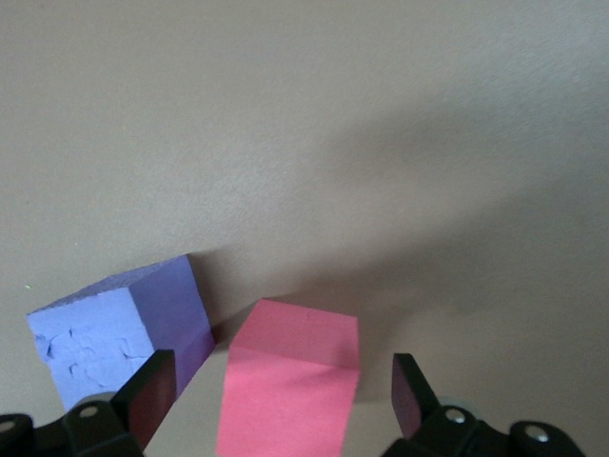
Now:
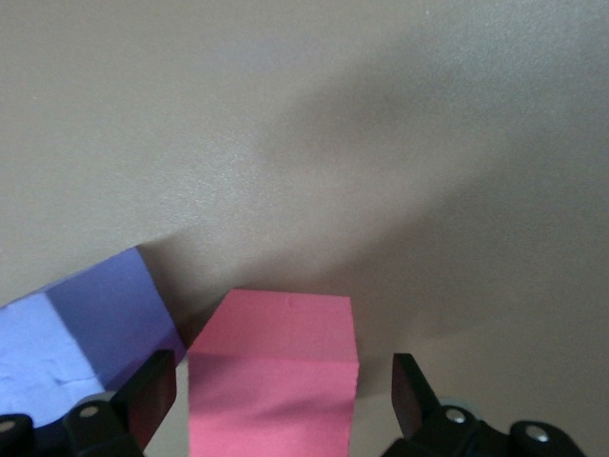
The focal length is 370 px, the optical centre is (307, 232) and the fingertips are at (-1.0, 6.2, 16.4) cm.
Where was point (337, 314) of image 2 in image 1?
[345, 330]
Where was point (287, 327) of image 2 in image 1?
[305, 336]
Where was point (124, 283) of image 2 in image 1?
[177, 284]
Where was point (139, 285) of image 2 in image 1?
[187, 287]
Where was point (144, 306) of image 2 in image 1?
[189, 305]
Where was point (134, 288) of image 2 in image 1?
[183, 290]
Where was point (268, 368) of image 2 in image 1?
[288, 367]
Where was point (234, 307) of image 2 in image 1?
[262, 315]
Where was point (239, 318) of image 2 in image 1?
[266, 324]
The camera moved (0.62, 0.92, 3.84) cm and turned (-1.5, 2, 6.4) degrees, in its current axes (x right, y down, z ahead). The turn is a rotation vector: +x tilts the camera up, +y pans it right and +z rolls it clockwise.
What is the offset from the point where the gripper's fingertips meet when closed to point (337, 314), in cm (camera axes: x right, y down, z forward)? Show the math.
Match in image 1: (345, 330)
Lens distortion: small
With the camera's turn undone = (345, 330) rotated by (1.5, -2, -6.4) degrees = (342, 315)
Disparity in x = 342 - 337 = 5 px, too small to triangulate
Estimated depth: about 16.1 cm
Right of the camera = (x - centre x) * depth / focal length = (337 - 307) * 16.1 / 370 = 1.3 cm
Down from the camera = (y - centre y) * depth / focal length = (314 - 232) * 16.1 / 370 = 3.6 cm
Offset = (right, down, depth) - fingertips = (1.3, 3.6, 16.1) - (-1.0, 6.2, 16.4) = (2.3, -2.6, -0.3) cm
If I closed now, would that point be between the fingertips? no
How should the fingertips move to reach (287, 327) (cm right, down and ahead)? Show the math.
Match in image 1: (305, 336)
Lens distortion: small
With the camera's turn undone = (305, 336) rotated by (1.5, -2, -6.4) degrees = (303, 326)
Disparity in x = 303 - 287 = 16 px
Pixels from centre = 303 - 307 = -4 px
Depth = (focal length * move right - pixels from centre * move ahead) / disparity = (370 * 0.62 - (-4) * 3.84) / 16 = (229.4 - (-15.36)) / 16 = 244.76 / 16 = 15.3 cm
Right of the camera = (x - centre x) * depth / focal length = (287 - 307) * 15.3 / 370 = -0.8 cm
Down from the camera = (y - centre y) * depth / focal length = (327 - 232) * 15.3 / 370 = 3.9 cm
Offset = (right, down, depth) - fingertips = (-0.8, 3.9, 15.3) - (-1.0, 6.2, 16.4) = (0.2, -2.3, -1.1) cm
If I closed now, would that point be between the fingertips? no
